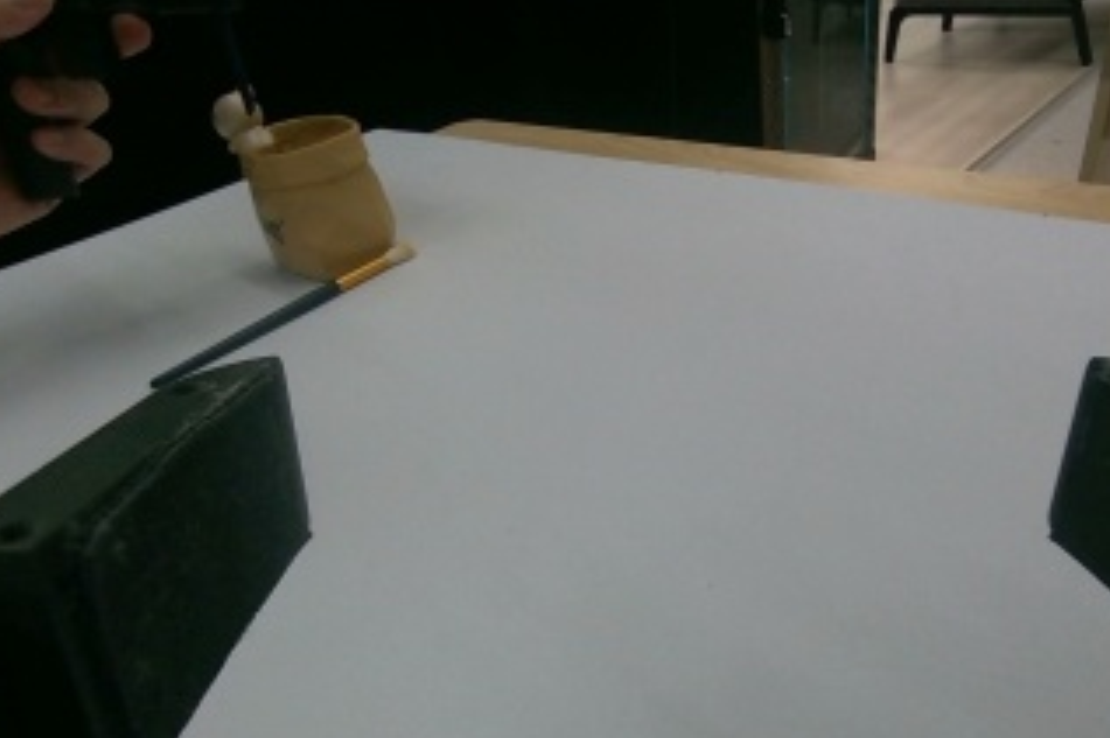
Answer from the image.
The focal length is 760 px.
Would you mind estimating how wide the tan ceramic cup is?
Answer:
My estimate is 0.068 m.
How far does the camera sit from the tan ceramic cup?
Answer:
Depth: 0.427 m.
